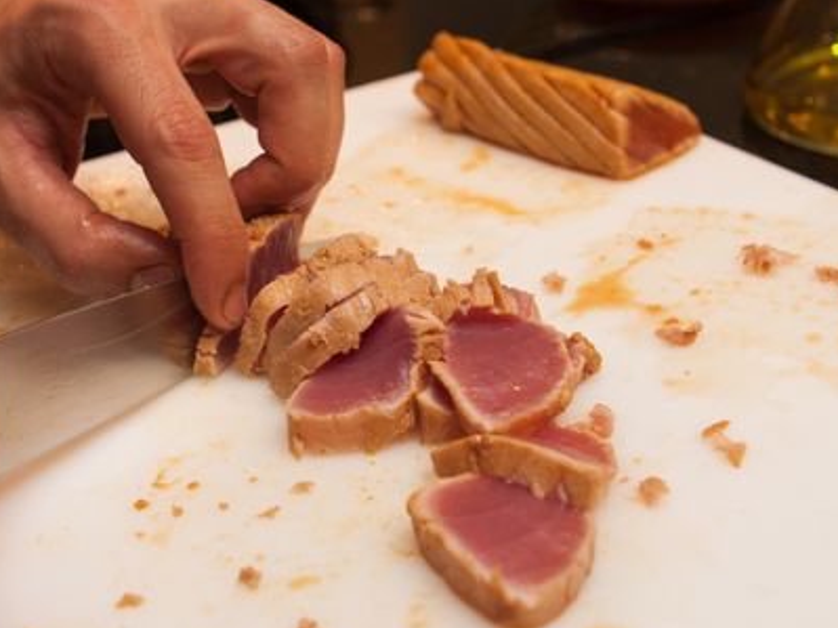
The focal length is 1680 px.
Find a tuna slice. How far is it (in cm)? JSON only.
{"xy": [503, 547], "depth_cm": 57.8}
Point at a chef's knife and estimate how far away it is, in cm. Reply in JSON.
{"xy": [89, 368], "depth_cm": 66.8}
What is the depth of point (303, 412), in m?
0.647
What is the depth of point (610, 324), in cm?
71.1
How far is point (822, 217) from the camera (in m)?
0.766
